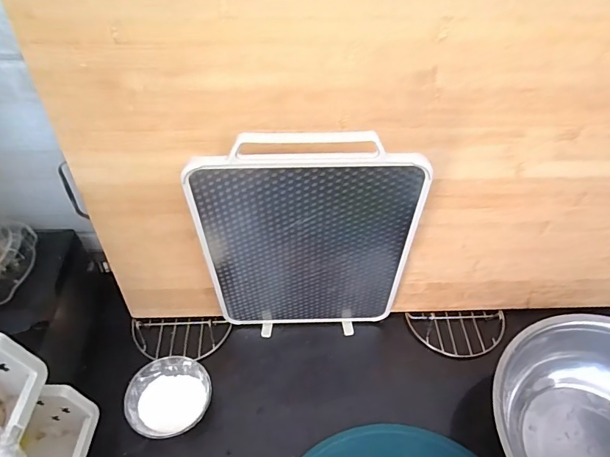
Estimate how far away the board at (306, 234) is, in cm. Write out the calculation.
Edge pixels: (180, 180), (431, 180)
Real size: about 35.7 cm
Size in the image = 431 - 180 = 251 px
Focal length: about 410 px
Depth = focal length * real size / size in the image = 410 * 35.7 / 251 = 58.3 cm
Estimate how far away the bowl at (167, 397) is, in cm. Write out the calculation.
Edge pixels: (123, 398), (211, 398)
Real size: about 13.4 cm
Size in the image = 211 - 123 = 88 px
Depth = focal length * real size / size in the image = 410 * 13.4 / 88 = 62.4 cm
